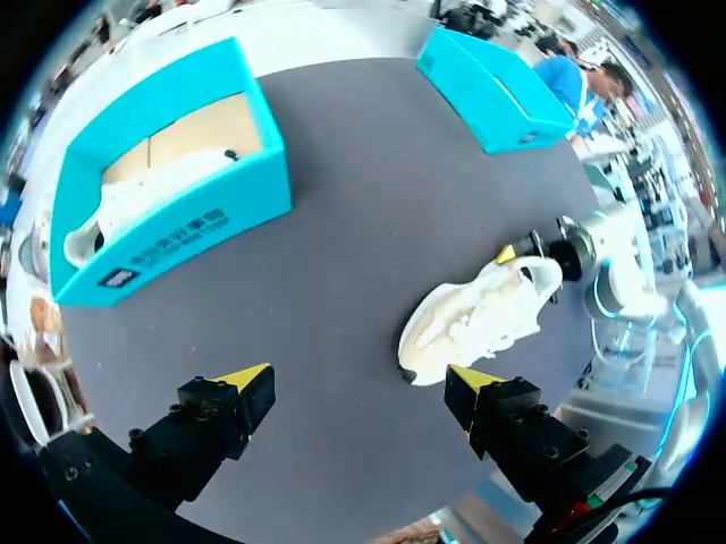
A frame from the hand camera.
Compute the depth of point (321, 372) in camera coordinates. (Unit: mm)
roughly 299 millimetres
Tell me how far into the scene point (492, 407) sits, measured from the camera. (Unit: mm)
roughly 62 millimetres
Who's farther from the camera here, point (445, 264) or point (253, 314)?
point (445, 264)
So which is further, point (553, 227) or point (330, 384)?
point (553, 227)
